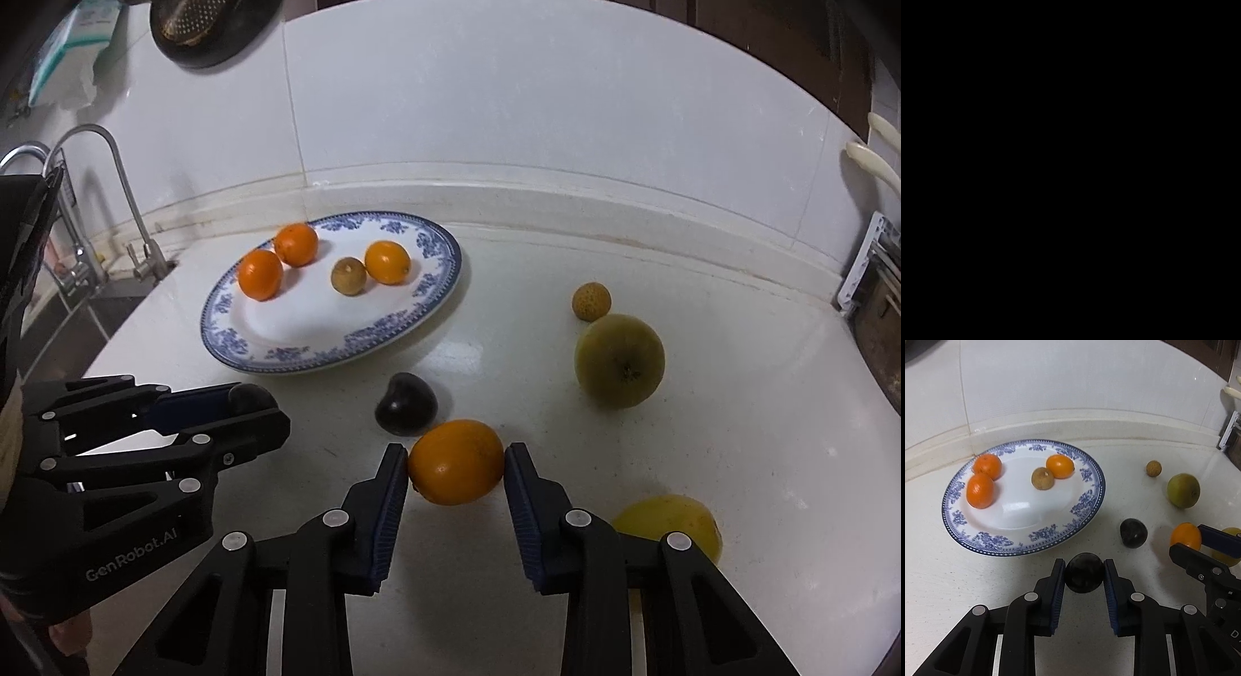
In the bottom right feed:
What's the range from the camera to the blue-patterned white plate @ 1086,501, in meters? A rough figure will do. around 0.19 m
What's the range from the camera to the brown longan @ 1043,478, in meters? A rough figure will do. around 0.20 m
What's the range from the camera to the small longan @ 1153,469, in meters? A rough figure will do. around 0.25 m
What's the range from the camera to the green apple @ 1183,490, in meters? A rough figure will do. around 0.20 m
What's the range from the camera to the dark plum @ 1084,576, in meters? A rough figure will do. around 0.10 m
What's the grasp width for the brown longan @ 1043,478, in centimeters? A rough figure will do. around 3 cm
